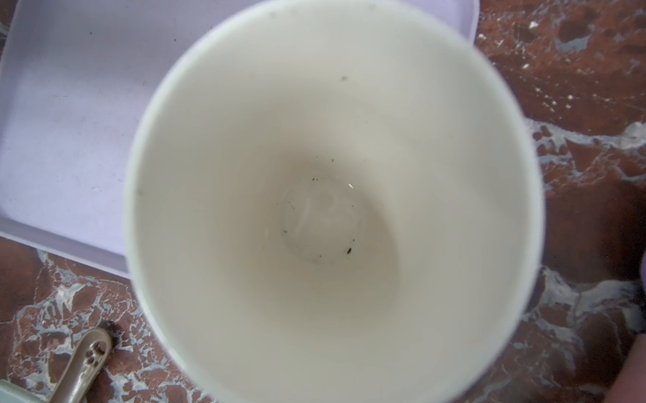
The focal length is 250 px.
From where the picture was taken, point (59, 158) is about 167 millimeters away.
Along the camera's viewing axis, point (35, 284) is 163 millimeters out.
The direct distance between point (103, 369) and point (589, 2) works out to 373 millimeters.
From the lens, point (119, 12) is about 176 millimeters away.
